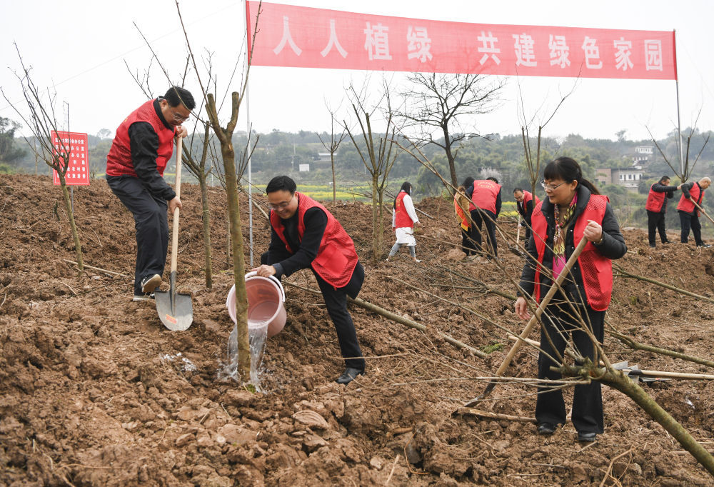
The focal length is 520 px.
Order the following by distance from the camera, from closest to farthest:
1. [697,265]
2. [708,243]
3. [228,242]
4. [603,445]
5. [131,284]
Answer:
[603,445]
[131,284]
[228,242]
[697,265]
[708,243]

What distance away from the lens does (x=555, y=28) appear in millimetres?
9039

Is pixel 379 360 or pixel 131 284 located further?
pixel 131 284

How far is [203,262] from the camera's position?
675 centimetres

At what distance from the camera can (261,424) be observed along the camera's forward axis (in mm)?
2689

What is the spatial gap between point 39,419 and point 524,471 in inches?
90.5

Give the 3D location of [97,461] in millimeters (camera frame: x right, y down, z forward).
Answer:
(-1069, 898, 2152)

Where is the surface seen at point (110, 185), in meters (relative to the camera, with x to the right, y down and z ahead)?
(-1.79, -0.42, 3.79)

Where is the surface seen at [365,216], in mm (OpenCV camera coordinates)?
(176, -588, 11188)

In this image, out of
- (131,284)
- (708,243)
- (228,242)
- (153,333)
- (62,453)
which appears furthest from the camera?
(708,243)

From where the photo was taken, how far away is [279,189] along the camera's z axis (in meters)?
3.15

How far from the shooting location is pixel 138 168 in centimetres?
359

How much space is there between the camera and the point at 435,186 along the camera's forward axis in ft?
66.0

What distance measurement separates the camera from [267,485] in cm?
225

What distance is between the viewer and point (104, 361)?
9.62 feet

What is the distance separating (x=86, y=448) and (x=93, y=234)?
5.62 meters

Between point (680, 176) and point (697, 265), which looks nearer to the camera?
point (680, 176)

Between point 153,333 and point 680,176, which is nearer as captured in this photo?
point 153,333

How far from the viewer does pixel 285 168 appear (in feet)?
76.0

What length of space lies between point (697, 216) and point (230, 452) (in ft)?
33.7

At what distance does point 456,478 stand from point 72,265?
16.2 ft

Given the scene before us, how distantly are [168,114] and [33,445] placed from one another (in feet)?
7.45

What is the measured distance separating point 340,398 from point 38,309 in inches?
91.2
